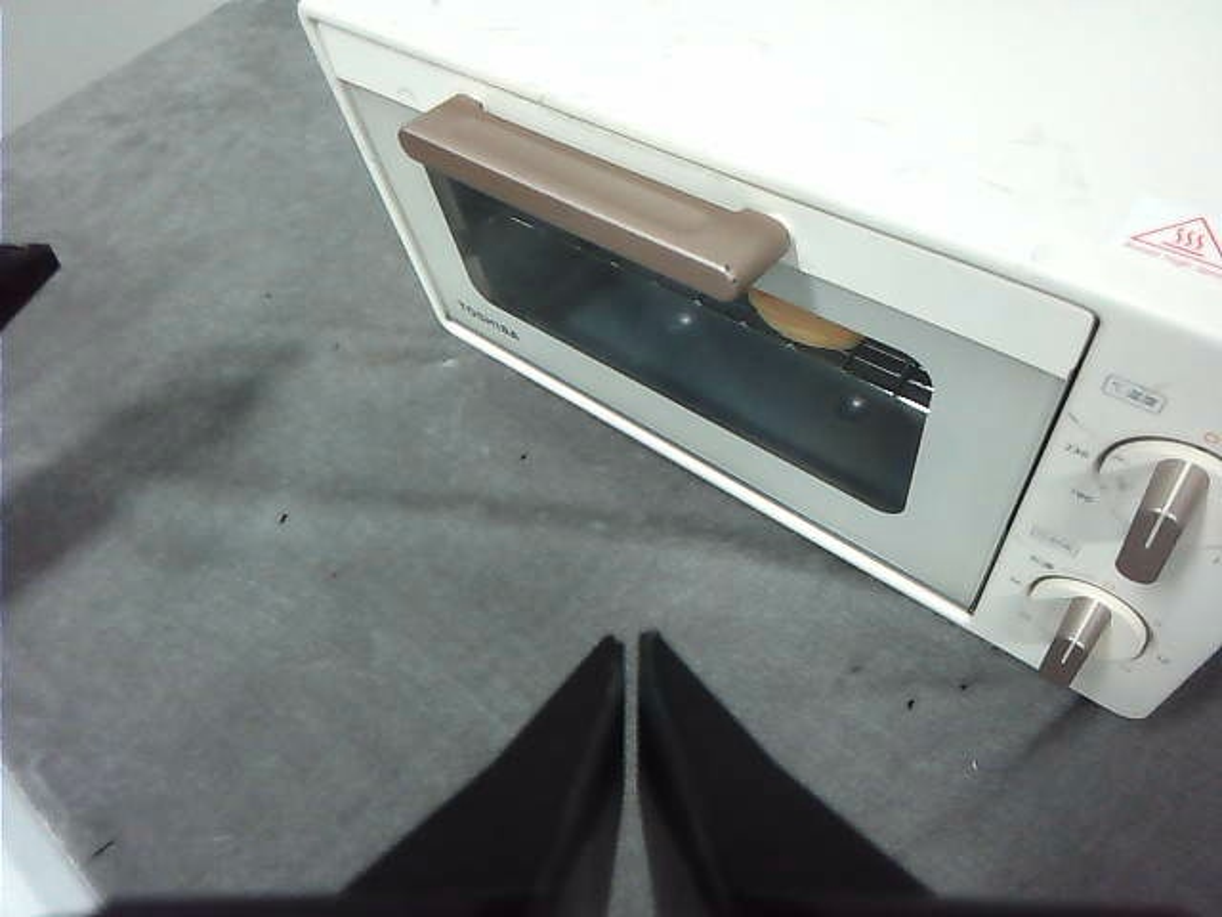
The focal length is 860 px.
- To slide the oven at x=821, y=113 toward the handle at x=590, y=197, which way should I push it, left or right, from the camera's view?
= left
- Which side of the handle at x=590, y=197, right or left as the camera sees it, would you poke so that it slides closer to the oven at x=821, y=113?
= left
